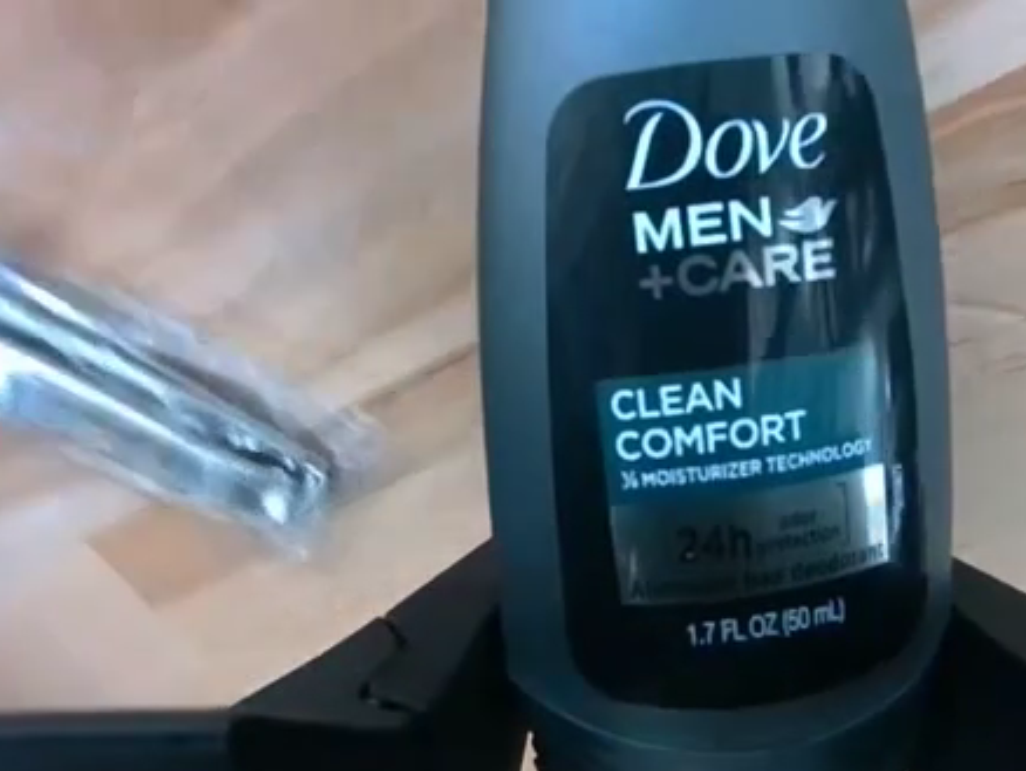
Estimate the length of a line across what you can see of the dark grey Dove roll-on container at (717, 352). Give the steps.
True size: about 4.1 cm
Edges: (486, 421), (947, 421)
Size in the image = 947 - 486 = 461 px
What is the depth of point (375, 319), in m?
0.099
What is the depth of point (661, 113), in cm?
5.7
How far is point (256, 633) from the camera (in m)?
0.132
